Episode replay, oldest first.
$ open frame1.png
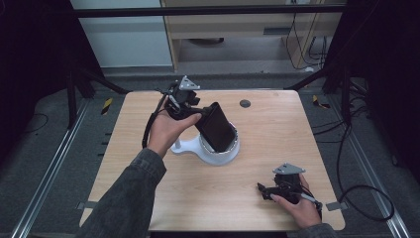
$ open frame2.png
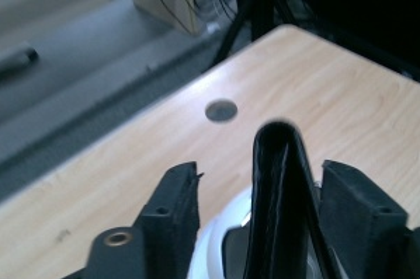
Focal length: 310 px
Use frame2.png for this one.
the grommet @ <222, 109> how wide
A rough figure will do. 5 cm
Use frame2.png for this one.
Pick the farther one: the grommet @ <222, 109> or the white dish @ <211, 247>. The grommet
